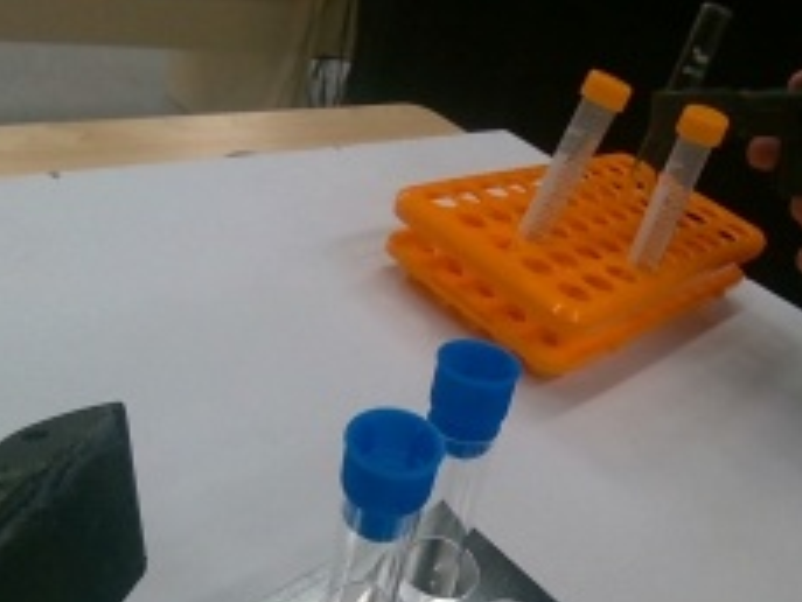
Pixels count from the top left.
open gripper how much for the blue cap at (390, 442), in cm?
1.5
